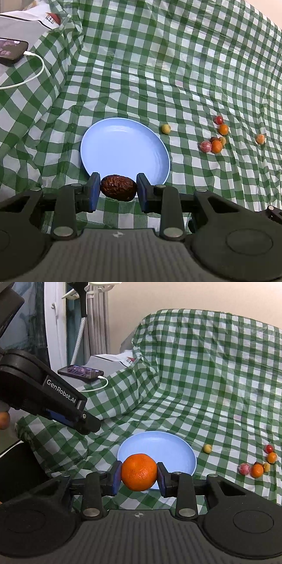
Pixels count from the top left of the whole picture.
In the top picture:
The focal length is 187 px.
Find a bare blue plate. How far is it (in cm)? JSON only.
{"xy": [124, 147], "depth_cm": 42.1}
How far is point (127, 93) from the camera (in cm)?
54.8
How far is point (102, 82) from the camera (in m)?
0.558
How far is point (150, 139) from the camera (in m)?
0.445
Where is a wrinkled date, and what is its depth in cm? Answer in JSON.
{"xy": [118, 187], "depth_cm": 13.2}
